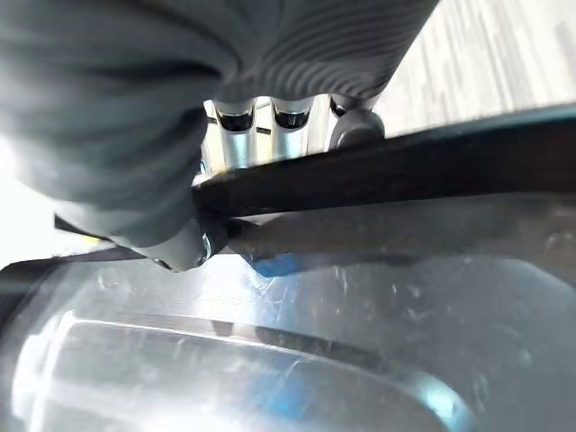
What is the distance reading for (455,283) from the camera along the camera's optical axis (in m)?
0.113

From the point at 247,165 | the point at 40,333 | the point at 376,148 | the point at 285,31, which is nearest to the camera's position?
the point at 285,31

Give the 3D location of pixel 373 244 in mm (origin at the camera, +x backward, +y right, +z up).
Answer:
(-122, 43, -6)

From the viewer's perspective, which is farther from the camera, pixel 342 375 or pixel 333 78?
pixel 342 375

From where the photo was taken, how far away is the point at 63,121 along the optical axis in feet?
0.154

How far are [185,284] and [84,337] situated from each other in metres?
0.091

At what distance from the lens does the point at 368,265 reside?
12.3 centimetres

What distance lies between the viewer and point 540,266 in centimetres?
10.3

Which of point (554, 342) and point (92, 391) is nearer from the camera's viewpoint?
point (554, 342)

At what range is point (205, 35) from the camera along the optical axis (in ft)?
0.158

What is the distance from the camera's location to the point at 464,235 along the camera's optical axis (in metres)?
0.113

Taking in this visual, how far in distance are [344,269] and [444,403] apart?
59 millimetres

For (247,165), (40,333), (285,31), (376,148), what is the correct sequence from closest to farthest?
(285,31)
(376,148)
(247,165)
(40,333)

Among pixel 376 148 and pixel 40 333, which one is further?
pixel 40 333

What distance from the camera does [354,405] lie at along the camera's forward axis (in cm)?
11.4

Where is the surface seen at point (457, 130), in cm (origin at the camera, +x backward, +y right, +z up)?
(-9.0, 5.8, 3.1)

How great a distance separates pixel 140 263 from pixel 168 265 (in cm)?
7.3

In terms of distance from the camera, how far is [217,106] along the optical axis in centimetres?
10.0

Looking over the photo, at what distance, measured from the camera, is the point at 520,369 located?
0.099 metres

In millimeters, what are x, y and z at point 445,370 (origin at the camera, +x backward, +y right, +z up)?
(-107, 64, -53)

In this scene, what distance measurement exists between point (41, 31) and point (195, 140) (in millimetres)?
31

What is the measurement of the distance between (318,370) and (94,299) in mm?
156

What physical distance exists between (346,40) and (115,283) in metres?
0.180
